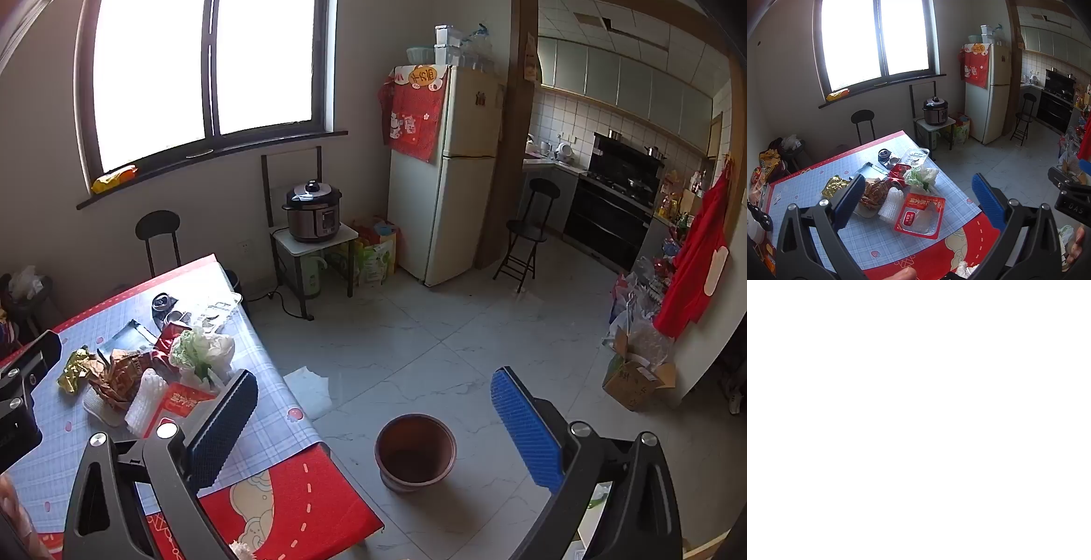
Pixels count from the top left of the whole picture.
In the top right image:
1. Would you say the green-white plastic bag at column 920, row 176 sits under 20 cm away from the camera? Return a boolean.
false
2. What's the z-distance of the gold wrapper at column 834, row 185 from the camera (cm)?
45.9 cm
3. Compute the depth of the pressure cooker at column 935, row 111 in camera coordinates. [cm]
134.5 cm
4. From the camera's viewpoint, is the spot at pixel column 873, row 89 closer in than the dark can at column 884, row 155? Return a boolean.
false
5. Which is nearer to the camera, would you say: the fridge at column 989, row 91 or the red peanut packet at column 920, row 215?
the red peanut packet
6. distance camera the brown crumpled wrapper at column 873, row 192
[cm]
39.0 cm
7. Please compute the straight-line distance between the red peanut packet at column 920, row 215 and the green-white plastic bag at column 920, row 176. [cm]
13.2 cm
